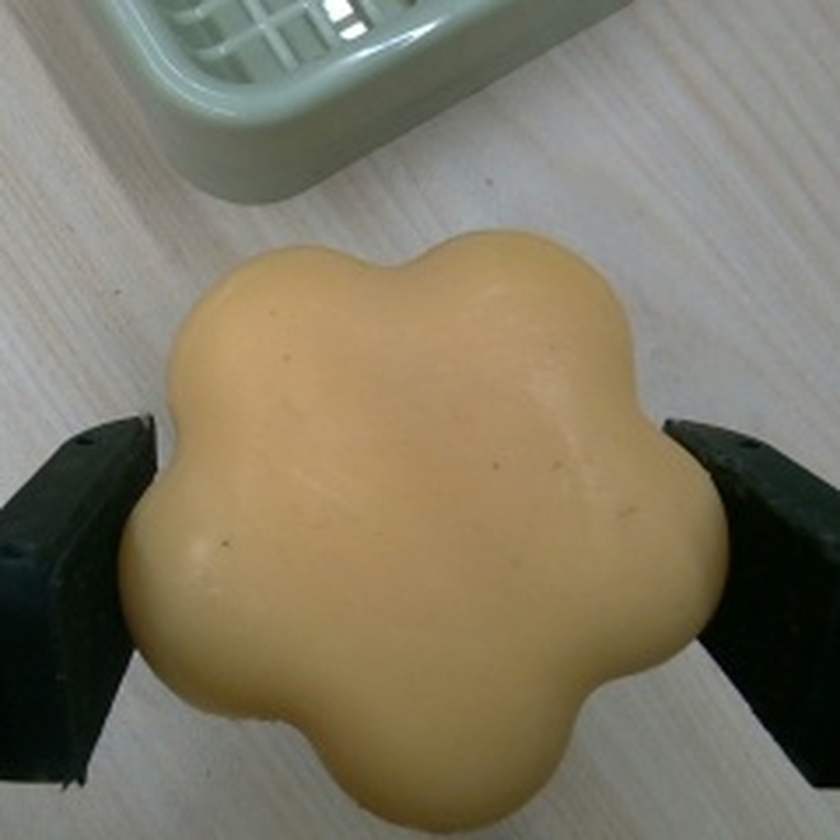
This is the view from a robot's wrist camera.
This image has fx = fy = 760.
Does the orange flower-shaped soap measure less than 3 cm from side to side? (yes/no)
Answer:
no
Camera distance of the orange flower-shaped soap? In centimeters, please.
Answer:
~7.1 cm
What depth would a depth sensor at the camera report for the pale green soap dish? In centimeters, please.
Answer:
~13.0 cm
